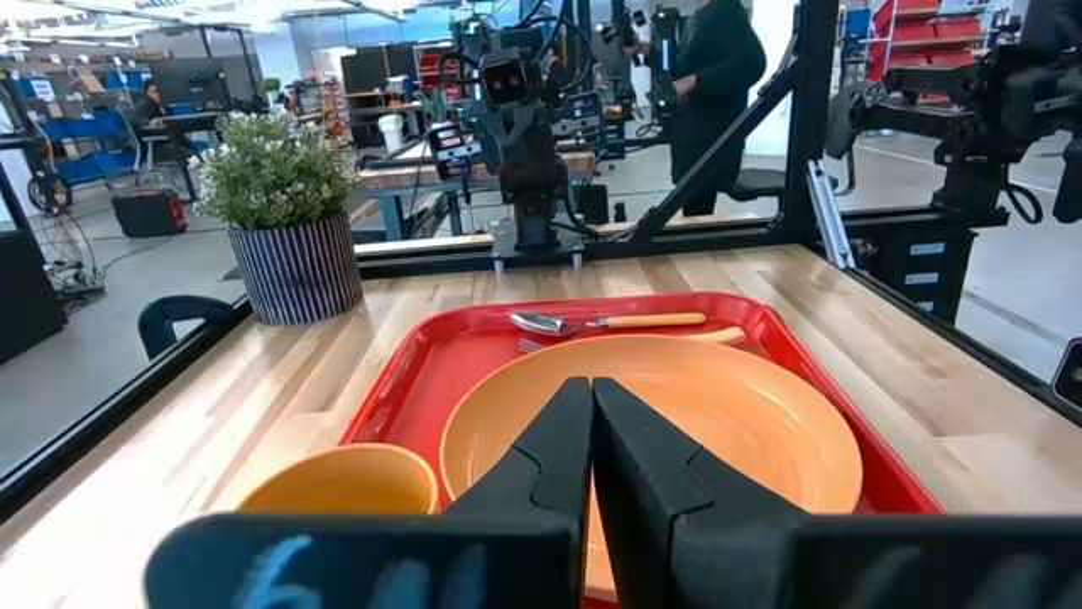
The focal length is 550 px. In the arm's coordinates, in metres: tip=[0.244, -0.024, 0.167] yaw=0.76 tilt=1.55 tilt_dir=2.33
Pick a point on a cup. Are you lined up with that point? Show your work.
Cup: pixel (362, 479)
Where the gripper would land if it went straight down: below the image
Gap right in the image ≈ -0.092 m
Gap up in the image ≈ 0.086 m
Image right, in the arm's axes = (cos(yaw), sin(yaw)) = (cos(0.76), sin(0.76)) = (0.725, 0.689)
Image up, in the arm's axes = (-sin(yaw), cos(yaw)) = (-0.689, 0.725)
Move = gap right · image right + gap up · image up = -0.092 · (0.725, 0.689) + 0.086 · (-0.689, 0.725) = (-0.126, -0.001) m
Target = tip + move = (0.244, -0.024) + (-0.126, -0.001) = (0.118, -0.025) m
Distance to move = √((-0.126)² + (-0.001)²) = 0.126 m
Lined up (within 0.02 m)? 0.126 ≥ 0.02, so no
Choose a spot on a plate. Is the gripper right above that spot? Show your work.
Plate: pixel (753, 413)
Where the gripper would land if it went straight down: below the image
Gap right in the image ≈ 0.123 m
Gap up in the image ≈ 0.242 m
Image right, in the arm's axes = (cos(yaw), sin(yaw)) = (cos(0.76), sin(0.76)) = (0.725, 0.689)
Image up, in the arm's axes = (-sin(yaw), cos(yaw)) = (-0.689, 0.725)
Move = gap right · image right + gap up · image up = 0.123 · (0.725, 0.689) + 0.242 · (-0.689, 0.725) = (-0.078, 0.260) m
Target = tip + move = (0.244, -0.024) + (-0.078, 0.260) = (0.166, 0.236) m
Distance to move = √((-0.078)² + 0.260²) = 0.271 m
Lined up (within 0.02 m)? 0.271 ≥ 0.02, so no
